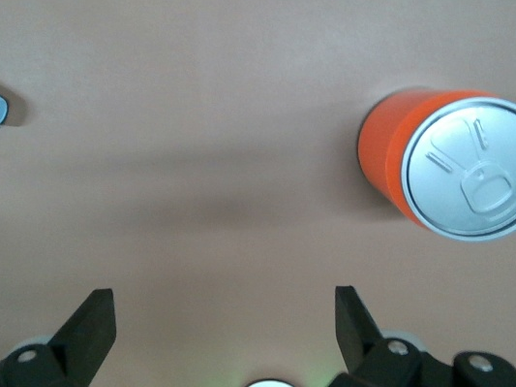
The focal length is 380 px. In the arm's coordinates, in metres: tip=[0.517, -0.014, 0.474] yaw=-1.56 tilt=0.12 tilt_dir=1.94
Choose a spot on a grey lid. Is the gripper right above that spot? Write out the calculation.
Grey lid: at (478, 161)
Spot straight below the gripper: (271, 147)
Error right in the image ~ 0.240 m
Error up in the image ~ 0.009 m, after correcting for the viewing angle (in raw pixels, the point is below the landing spot)
Image right, in the arm's axes = (cos(yaw), sin(yaw)) = (cos(-1.56), sin(-1.56)) = (0.011, -1.000)
Image up, in the arm's axes = (-sin(yaw), cos(yaw)) = (1.000, 0.011)
Move = error right * image right + error up * image up = 0.240 * (0.011, -1.000) + 0.009 * (1.000, 0.011) = (0.012, -0.240) m
Goal = tip + move = (0.517, -0.014) + (0.012, -0.240) = (0.529, -0.254) m
Distance to move = sqrt(0.012**2 + (-0.240)**2) = 0.240 m
Lined up (within 0.02 m)? 0.240 >= 0.02, so no
